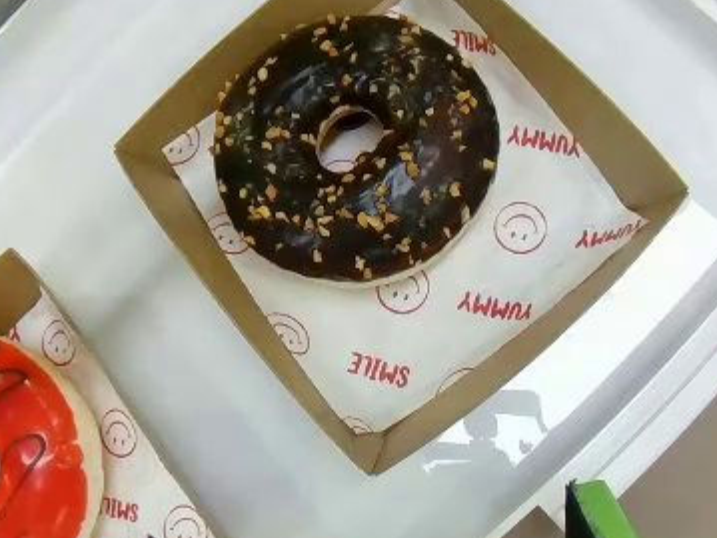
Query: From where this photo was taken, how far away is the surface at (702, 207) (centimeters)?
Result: Approximately 23.5 centimeters.
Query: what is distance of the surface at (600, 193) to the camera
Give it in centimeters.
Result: Depth: 24.0 centimeters.
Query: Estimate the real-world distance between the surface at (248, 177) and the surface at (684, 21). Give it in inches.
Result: About 6.6 inches apart.
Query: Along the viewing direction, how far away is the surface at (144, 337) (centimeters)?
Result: That's 25.6 centimeters.
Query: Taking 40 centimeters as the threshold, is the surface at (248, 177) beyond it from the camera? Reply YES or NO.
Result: NO
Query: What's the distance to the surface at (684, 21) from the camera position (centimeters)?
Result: Close to 23.7 centimeters.
